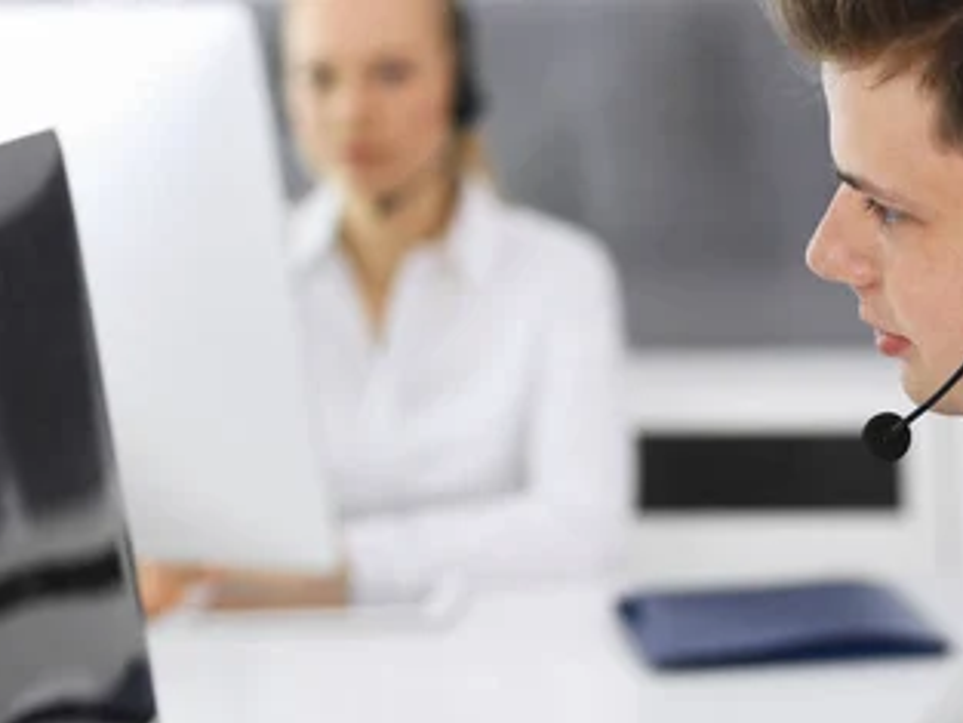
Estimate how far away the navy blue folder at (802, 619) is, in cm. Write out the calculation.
Edges: (626, 635), (924, 616)
True size ≈ 20.7 cm
Size in pixels = sqrt((924 - 626)^2 + (635 - 616)^2) = 299 px
Focal length ≈ 4520 px
Depth = focal length * true size / size in pixels = 4520 * 20.7 / 299 = 312.9 cm
